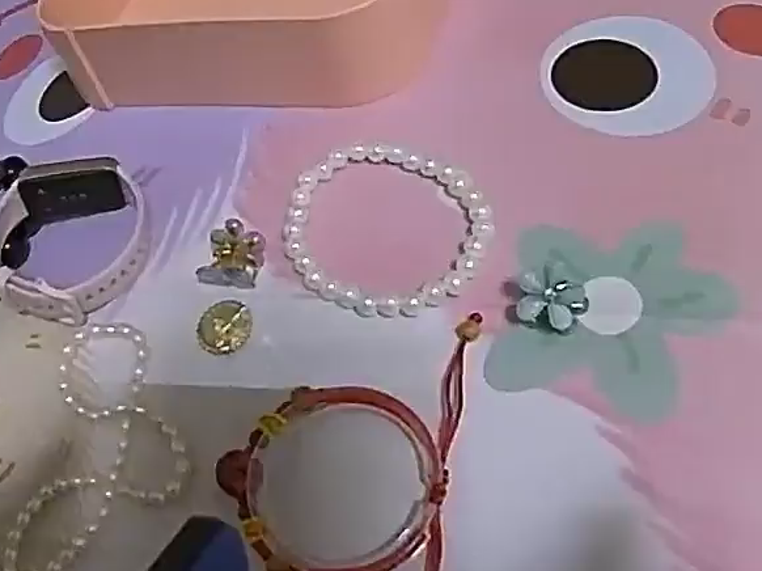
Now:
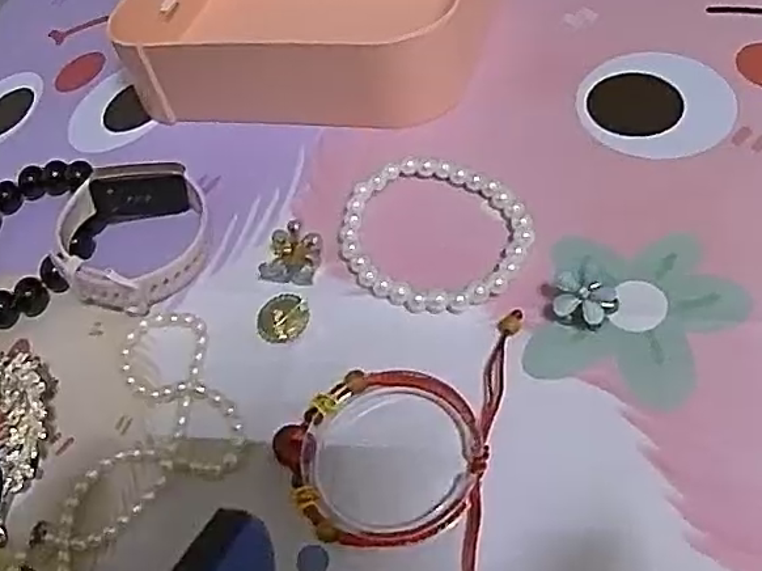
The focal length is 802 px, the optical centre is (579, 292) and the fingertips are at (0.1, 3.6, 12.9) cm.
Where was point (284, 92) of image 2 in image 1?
[227, 72]
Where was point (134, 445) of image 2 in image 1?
[75, 472]
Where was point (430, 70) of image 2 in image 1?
[383, 42]
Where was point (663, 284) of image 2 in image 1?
[638, 280]
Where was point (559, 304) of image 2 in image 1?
[523, 306]
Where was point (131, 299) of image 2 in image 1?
[66, 310]
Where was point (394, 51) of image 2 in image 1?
[342, 24]
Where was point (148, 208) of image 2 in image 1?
[83, 207]
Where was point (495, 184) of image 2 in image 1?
[452, 169]
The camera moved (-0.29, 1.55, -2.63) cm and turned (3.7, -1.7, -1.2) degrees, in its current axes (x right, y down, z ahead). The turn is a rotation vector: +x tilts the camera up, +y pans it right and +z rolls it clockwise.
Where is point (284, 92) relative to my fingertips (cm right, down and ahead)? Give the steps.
In image 1: (227, 72)
Lens distortion: too large to triangulate
Depth by eye ≈ 31.8 cm
Right of the camera ≈ -12.6 cm
Down from the camera ≈ -8.5 cm
Offset = (right, down, depth) − fingertips = (-12.6, -8.5, 31.8) − (0.1, 3.6, 12.9) = (-12.7, -12.1, 18.9) cm
If I closed now, would that point be between the fingertips? no
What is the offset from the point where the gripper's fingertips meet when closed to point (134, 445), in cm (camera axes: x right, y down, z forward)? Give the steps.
In image 1: (75, 472)
Lens distortion: too large to triangulate
Depth by eye ≈ 24.4 cm
Right of the camera ≈ -15.5 cm
Down from the camera ≈ 5.3 cm
Offset = (right, down, depth) − fingertips = (-15.5, 5.3, 24.4) − (0.1, 3.6, 12.9) = (-15.6, 1.7, 11.5) cm
If I closed now, would that point be between the fingertips? no
